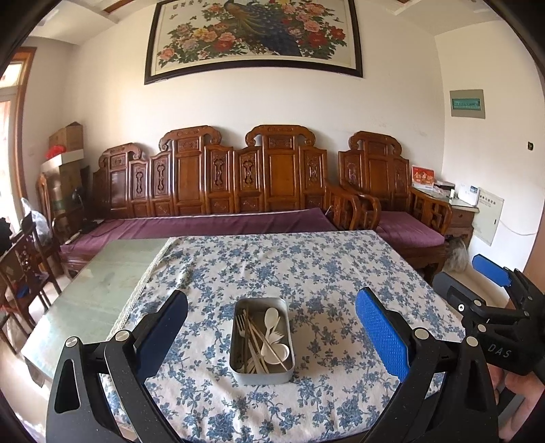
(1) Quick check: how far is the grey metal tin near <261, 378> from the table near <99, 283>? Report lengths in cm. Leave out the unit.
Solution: 68.3
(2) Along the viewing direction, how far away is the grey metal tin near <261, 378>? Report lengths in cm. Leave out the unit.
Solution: 31.6
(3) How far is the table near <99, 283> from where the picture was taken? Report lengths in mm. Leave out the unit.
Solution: 569
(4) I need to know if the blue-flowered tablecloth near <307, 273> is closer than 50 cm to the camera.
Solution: Nope
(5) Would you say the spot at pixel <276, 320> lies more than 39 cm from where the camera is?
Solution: Yep
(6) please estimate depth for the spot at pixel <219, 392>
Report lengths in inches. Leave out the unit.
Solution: 12.1
